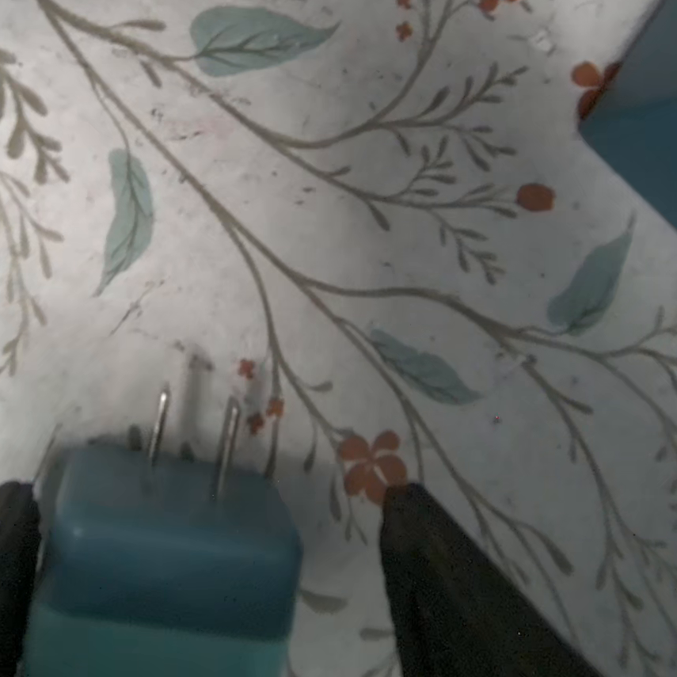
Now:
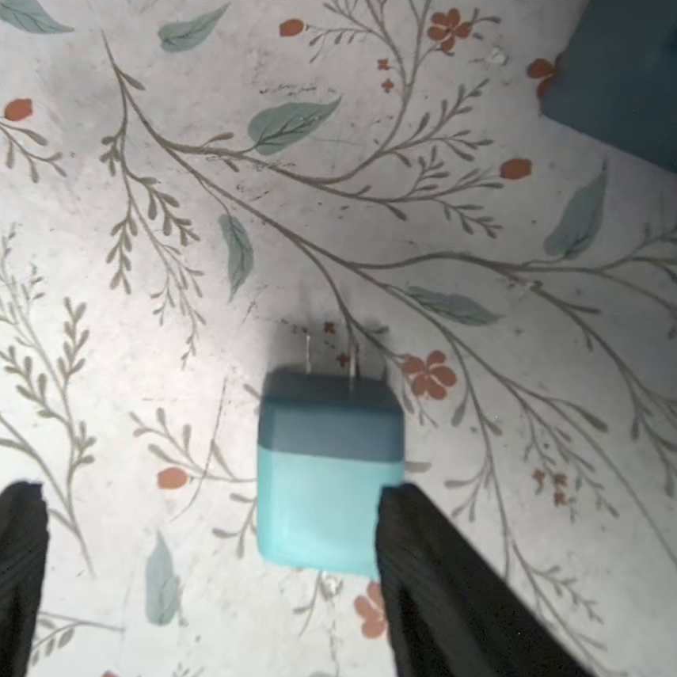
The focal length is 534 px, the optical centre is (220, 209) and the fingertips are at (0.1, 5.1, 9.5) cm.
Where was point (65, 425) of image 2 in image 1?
out of view
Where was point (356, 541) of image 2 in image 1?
out of view
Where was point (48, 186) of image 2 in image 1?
out of view
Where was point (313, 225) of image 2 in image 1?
[257, 204]
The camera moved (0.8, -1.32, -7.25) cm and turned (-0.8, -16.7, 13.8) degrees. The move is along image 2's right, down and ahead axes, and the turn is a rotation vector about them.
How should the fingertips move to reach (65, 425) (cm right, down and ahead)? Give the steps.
In image 1: out of view, so can't triangulate
Estimated depth ≈ 18.9 cm
Right of the camera ≈ -5.5 cm
Down from the camera ≈ 7.2 cm
Offset = (right, down, depth) - fingertips = (-5.5, 7.2, 18.9) - (0.1, 5.1, 9.5) = (-5.6, 2.1, 9.4) cm
Between the fingers? no
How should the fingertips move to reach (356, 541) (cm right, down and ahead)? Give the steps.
In image 1: out of view, so can't triangulate
Estimated depth ≈ 14.8 cm
Right of the camera ≈ 3.8 cm
Down from the camera ≈ 8.6 cm
Offset = (right, down, depth) - fingertips = (3.8, 8.6, 14.8) - (0.1, 5.1, 9.5) = (3.7, 3.5, 5.3) cm
Between the fingers? no
